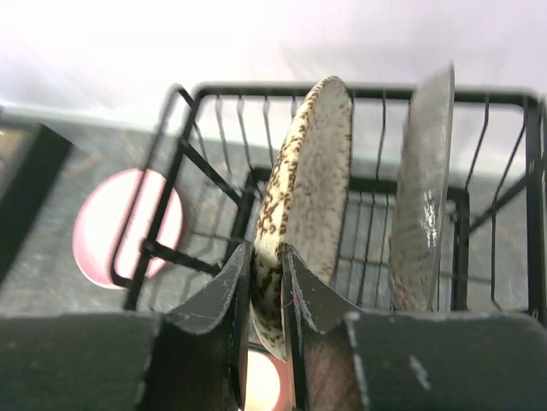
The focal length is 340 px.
For this image, is the camera closer to point <261, 93> or not, when compared with point <114, 253>? Reply YES or NO.
NO

How far is point <65, 157> from point <127, 178>? Answer in millimeters.
About 189mm.

Point <65, 157> closer than 1000mm to the lens? Reply YES or NO.
YES

